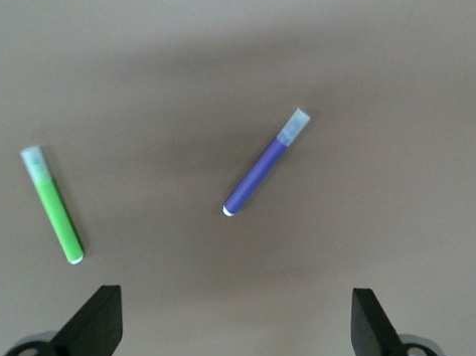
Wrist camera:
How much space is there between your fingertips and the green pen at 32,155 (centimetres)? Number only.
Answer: 29.6
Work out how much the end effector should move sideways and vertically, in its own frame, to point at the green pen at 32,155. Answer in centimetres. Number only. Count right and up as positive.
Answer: [-20.8, 3.8]
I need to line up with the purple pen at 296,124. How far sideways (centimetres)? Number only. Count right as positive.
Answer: 4.2
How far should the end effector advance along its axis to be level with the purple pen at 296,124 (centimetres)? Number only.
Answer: 21.6
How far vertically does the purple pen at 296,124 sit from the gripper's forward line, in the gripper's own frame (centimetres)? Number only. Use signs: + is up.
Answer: 6.7
